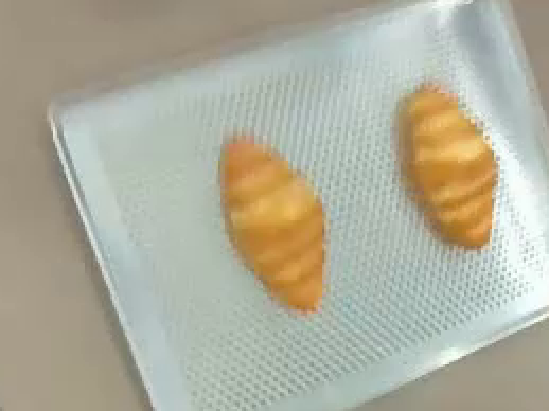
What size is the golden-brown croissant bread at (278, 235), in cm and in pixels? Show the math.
Physical span: about 12.6 cm
Opposite edges: (261, 146), (293, 308)
Apparent span = sqrt((293 - 261)^2 + (308 - 146)^2) = 165 px
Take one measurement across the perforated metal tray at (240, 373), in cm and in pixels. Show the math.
Physical span: about 30.3 cm
Opposite edges: (270, 43), (392, 389)
Apparent span = sqrt((392 - 270)^2 + (389 - 43)^2) = 367 px
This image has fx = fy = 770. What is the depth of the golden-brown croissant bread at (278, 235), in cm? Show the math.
Depth = focal length * physical span / apparent span = 770 * 12.6 / 165 = 58.8 cm
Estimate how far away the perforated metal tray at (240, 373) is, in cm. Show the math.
Depth = focal length * physical span / apparent span = 770 * 30.3 / 367 = 63.6 cm
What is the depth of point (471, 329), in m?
0.672
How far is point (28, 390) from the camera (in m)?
0.552
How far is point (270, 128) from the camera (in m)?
0.605
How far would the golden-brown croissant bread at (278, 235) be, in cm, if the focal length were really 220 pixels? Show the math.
Depth = focal length * physical span / apparent span = 220 * 12.6 / 165 = 16.8 cm
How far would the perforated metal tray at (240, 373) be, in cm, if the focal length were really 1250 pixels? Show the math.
Depth = focal length * physical span / apparent span = 1250 * 30.3 / 367 = 103.2 cm
